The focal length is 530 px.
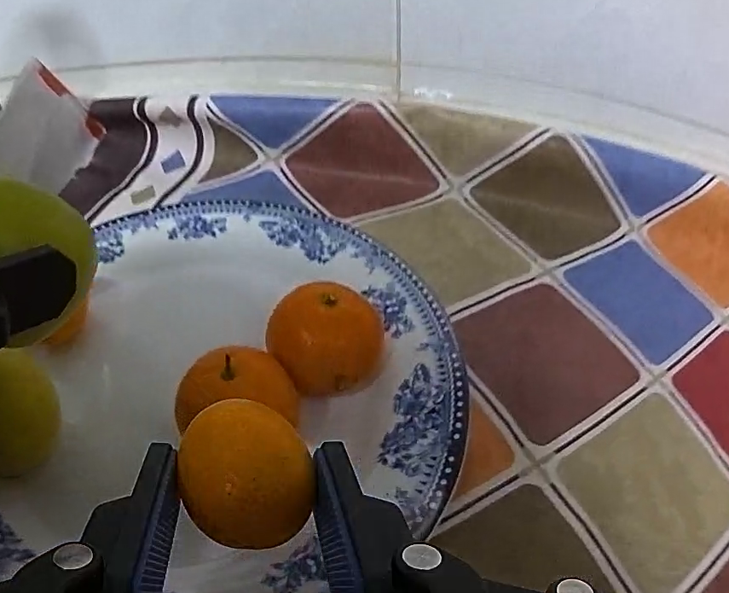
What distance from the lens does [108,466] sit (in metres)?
0.161

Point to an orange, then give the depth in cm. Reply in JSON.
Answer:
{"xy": [245, 472], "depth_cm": 10.1}

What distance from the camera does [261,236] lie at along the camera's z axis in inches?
9.64

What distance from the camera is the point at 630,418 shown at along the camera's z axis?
190mm

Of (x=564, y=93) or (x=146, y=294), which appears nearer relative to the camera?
(x=146, y=294)

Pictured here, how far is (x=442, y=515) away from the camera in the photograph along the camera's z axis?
161mm

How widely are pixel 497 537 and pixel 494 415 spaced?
48 mm

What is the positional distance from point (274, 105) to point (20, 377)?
20.5 centimetres

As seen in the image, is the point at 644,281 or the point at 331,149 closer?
the point at 644,281

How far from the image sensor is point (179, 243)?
0.795 ft

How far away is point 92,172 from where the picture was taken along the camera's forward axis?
0.300 metres

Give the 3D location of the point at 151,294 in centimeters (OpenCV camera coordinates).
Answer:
(-9.5, -0.1, 22.2)

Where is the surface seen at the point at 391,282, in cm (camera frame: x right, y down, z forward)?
(1.2, -0.6, 22.2)

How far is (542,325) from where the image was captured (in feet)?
0.733

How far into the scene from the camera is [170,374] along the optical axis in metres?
0.192

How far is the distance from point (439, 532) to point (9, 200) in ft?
0.528

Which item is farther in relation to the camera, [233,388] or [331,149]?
[331,149]
